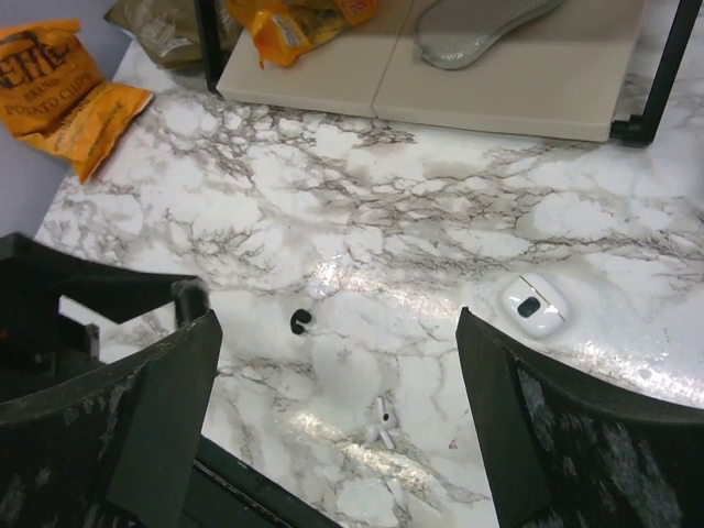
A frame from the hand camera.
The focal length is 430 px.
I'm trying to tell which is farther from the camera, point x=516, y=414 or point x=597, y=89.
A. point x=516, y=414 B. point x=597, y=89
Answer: B. point x=597, y=89
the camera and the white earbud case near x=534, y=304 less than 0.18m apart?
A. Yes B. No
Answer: B. No
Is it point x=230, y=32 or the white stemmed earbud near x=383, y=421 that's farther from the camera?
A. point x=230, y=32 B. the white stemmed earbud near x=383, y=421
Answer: A. point x=230, y=32
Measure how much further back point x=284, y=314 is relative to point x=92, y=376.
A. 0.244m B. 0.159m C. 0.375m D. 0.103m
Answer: C. 0.375m
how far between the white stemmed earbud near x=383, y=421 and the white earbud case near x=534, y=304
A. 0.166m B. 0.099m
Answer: A. 0.166m
